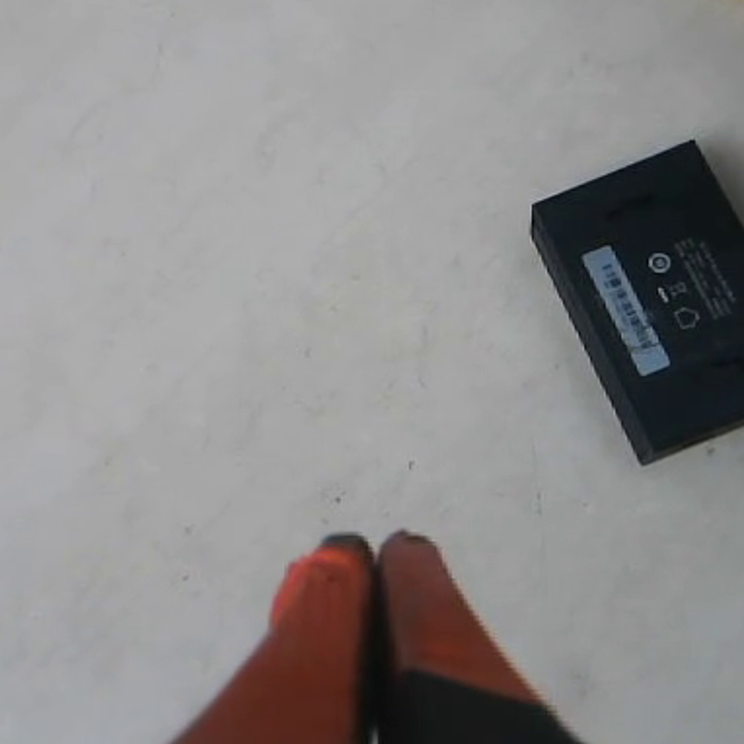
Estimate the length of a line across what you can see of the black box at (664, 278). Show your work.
True size ~ 8.0 cm
Edge pixels: (615, 175), (736, 425)
Size in pixels = sqrt((736 - 615)**2 + (425 - 175)**2) = 278 px
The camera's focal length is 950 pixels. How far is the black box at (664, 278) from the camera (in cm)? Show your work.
Depth = focal length * true size / size in pixels = 950 * 8.0 / 278 = 27.3 cm
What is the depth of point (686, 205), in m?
0.278
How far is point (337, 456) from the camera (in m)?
0.292
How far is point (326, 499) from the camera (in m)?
0.289
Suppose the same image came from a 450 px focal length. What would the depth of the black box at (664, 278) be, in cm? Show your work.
Depth = focal length * true size / size in pixels = 450 * 8.0 / 278 = 12.9 cm
